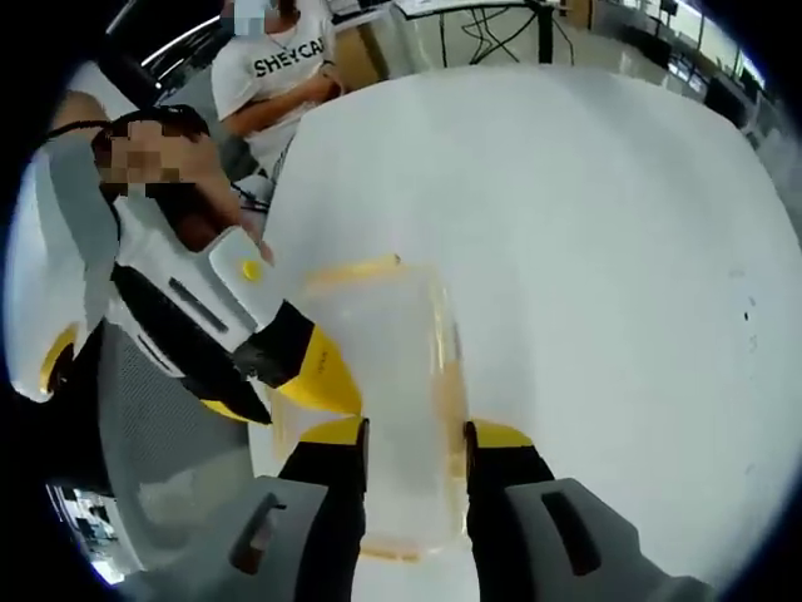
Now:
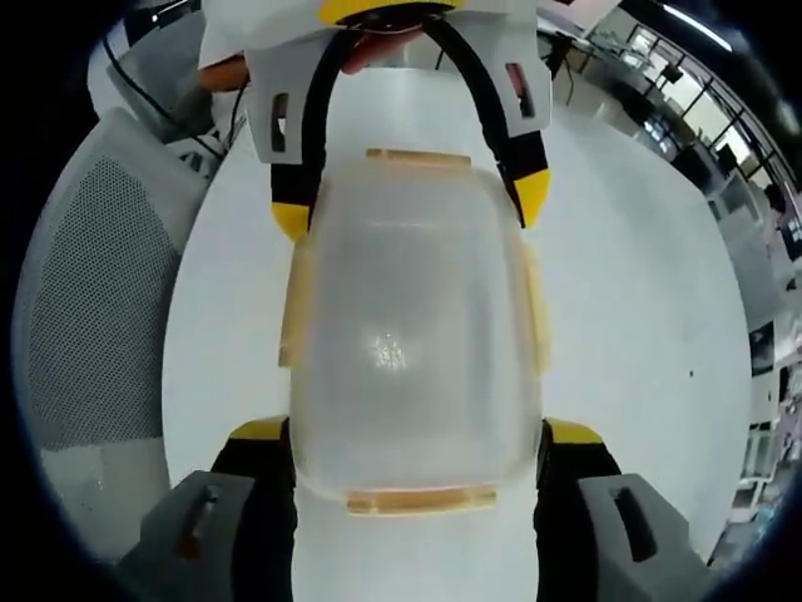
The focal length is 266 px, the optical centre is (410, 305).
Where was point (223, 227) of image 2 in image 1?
[286, 245]
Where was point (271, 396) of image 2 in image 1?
hidden
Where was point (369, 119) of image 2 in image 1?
[388, 132]
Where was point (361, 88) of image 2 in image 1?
[376, 105]
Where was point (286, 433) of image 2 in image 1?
on the gripper
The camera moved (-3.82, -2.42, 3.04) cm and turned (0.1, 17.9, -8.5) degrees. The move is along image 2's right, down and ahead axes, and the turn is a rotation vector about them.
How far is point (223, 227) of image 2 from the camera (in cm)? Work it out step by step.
Match in image 1: (286, 245)
Lens distortion: too large to triangulate
Estimated depth ≈ 19.3 cm
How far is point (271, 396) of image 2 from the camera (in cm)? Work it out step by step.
Match in image 1: hidden, so can't triangulate
Estimated depth ≈ 15.8 cm
